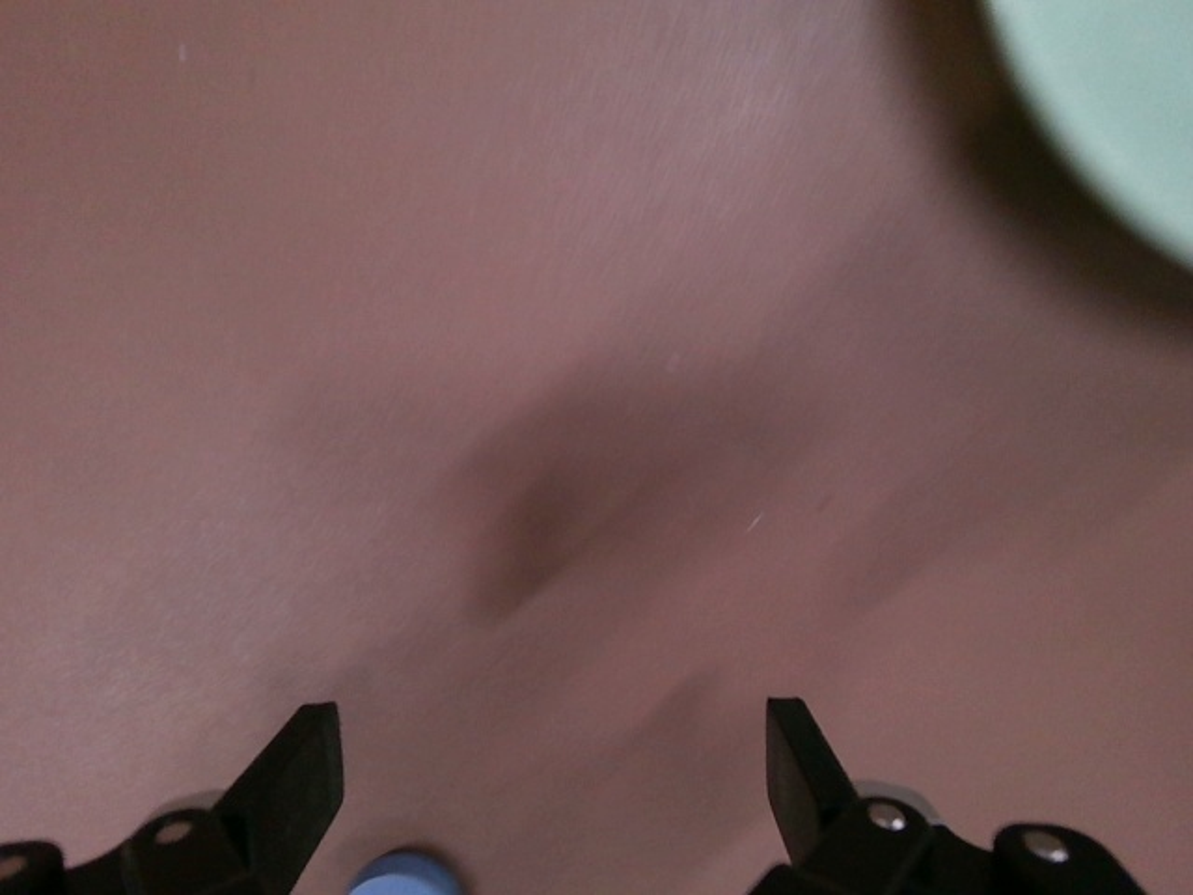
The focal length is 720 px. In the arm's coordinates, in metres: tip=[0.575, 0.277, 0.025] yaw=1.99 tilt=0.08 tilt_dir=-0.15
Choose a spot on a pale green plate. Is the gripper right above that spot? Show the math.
Pale green plate: pixel (1100, 66)
Spot straight below the gripper: (563, 656)
Error right in the image ≈ 0.121 m
Error up in the image ≈ 0.142 m
Image right, in the arm's axes = (cos(yaw), sin(yaw)) = (cos(1.99), sin(1.99)) = (-0.407, 0.913)
Image up, in the arm's axes = (-sin(yaw), cos(yaw)) = (-0.913, -0.407)
Move = error right · image right + error up · image up = 0.121 · (-0.407, 0.913) + 0.142 · (-0.913, -0.407) = (-0.179, 0.053) m
New position = tip + move = (0.575, 0.277) + (-0.179, 0.053) = (0.396, 0.330) m
Length of the move = √((-0.179)² + 0.053²) = 0.187 m
Lined up (within 0.02 m)? 0.187 ≥ 0.02, so no
